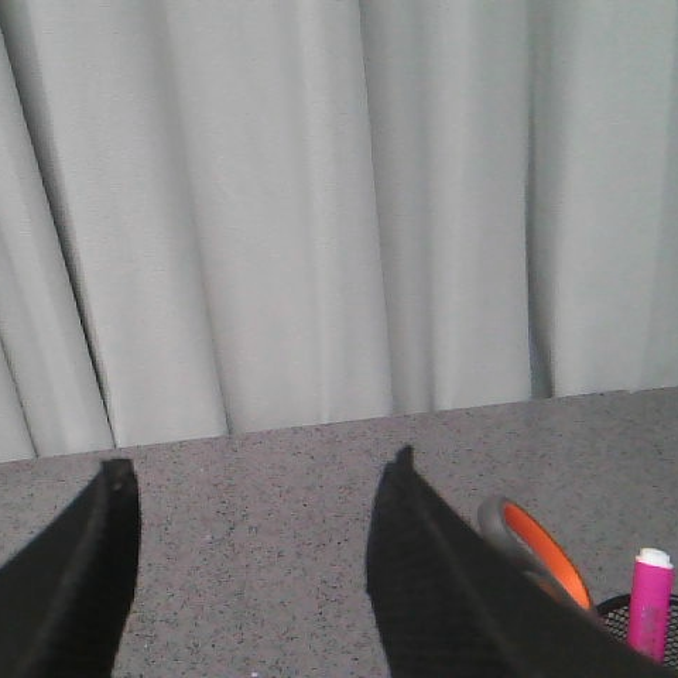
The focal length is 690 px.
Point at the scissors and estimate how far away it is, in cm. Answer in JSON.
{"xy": [509, 528], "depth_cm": 29.7}
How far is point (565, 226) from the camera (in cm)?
61.6
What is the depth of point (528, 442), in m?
0.61
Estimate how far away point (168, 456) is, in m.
0.63
